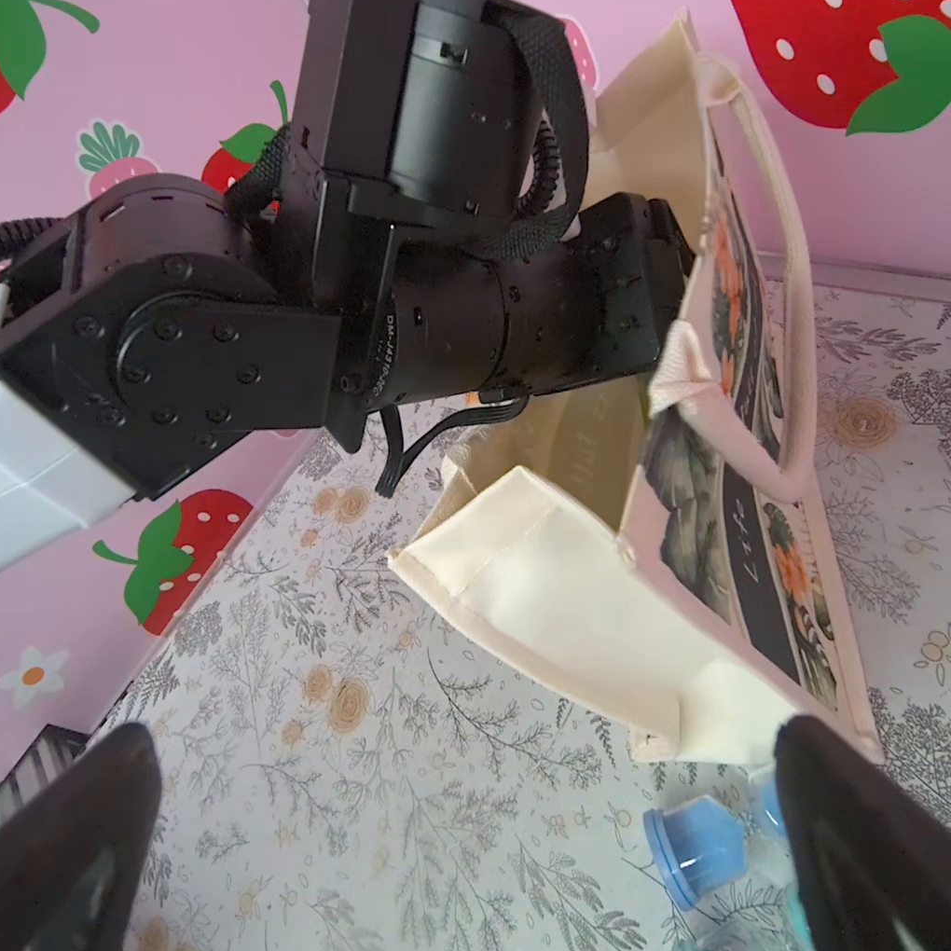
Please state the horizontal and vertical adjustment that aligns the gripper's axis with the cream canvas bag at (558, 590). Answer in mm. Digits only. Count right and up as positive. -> [38, -94]
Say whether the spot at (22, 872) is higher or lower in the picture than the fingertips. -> Lower.
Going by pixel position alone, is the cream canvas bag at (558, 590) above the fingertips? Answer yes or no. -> Yes.
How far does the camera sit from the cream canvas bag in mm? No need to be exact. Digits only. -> 262
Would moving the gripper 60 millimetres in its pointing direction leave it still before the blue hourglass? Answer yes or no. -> Yes.
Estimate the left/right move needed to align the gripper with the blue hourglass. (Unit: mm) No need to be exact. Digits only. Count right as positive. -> 121
